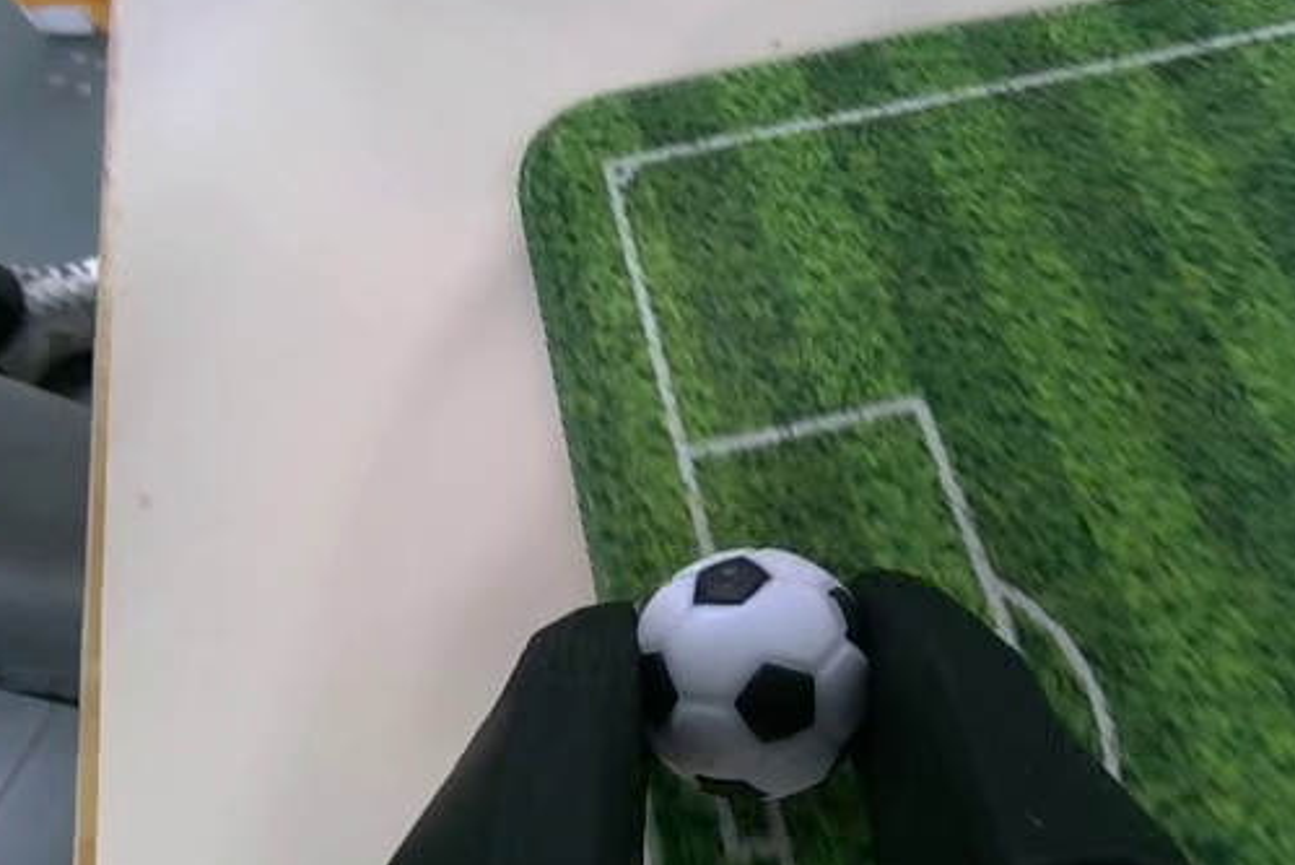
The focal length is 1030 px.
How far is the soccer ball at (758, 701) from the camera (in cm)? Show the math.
Physical size ≈ 2.2 cm
Opposite edges: (741, 549), (770, 802)
Apparent size = √((770 − 741)² + (802 − 549)²) = 255 px
Depth = focal length × physical size ÷ apparent size = 1030 × 2.2 ÷ 255 = 8.9 cm
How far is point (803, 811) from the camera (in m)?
0.10
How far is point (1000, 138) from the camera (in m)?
0.14
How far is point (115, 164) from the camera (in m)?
0.15
